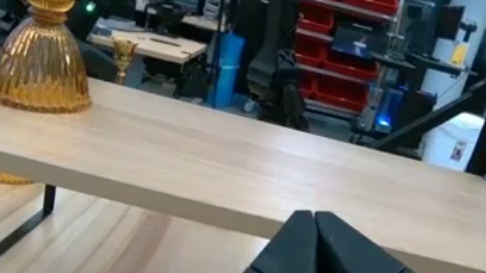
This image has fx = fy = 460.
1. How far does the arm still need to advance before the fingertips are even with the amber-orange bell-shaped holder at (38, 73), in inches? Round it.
8
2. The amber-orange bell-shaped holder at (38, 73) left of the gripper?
Yes
